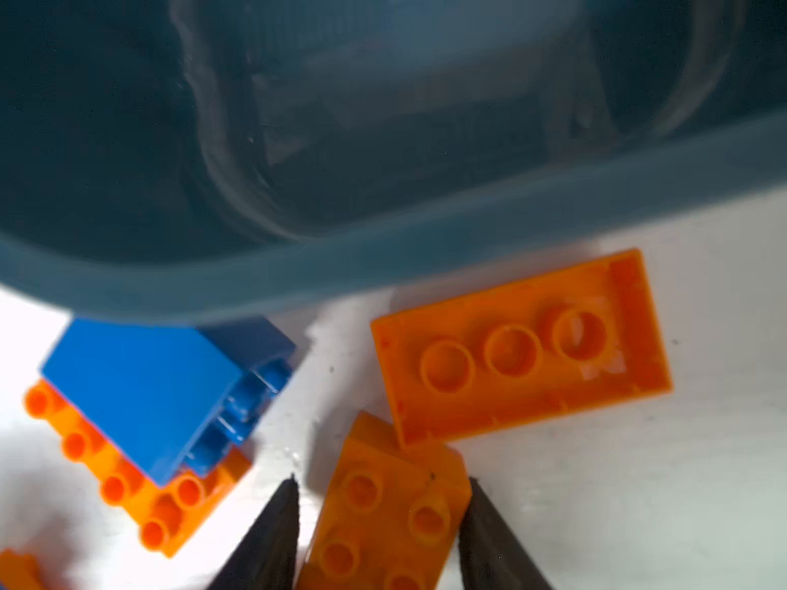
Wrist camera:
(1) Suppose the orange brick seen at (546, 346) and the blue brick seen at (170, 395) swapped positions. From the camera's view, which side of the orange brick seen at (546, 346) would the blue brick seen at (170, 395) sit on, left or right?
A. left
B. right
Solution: B
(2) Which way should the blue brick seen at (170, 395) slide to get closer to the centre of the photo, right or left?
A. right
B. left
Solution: A
